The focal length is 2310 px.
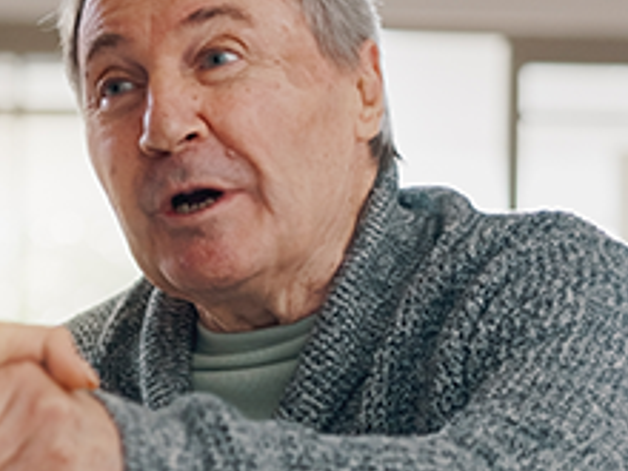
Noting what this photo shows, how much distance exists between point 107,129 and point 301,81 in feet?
0.43

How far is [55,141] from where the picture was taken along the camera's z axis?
225 inches

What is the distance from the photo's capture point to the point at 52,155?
18.7ft

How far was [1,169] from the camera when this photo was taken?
5665mm

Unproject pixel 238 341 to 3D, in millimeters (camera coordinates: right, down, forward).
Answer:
(-51, 71, 1595)

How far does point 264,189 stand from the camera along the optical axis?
5.04ft

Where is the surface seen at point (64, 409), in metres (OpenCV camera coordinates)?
(-0.13, 0.09, 1.22)

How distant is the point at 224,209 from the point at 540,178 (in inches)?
173

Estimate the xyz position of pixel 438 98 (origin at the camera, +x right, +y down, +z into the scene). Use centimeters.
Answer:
(29, -33, 590)

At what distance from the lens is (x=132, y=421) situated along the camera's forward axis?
1.21m

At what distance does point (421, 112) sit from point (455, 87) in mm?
100

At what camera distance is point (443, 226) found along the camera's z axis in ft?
5.17

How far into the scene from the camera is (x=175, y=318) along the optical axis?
163 centimetres

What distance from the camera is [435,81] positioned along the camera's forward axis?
233 inches

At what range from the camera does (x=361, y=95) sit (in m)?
1.63
